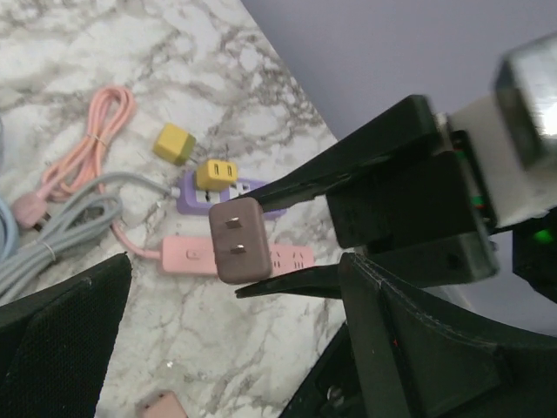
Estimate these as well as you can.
Give the along-axis distance from the fingertip plane to the purple socket strip at pixel (194, 204). Report lengths in centimetres. Number only.
23.4
What's the along-axis gap between the gripper tips and the plug at pixel (243, 261) (centimetres)? Number only.
2.1
How much lateral travel brings the tool tip in line with the purple socket strip at pixel (194, 204) (centimetres)?
left 6.5
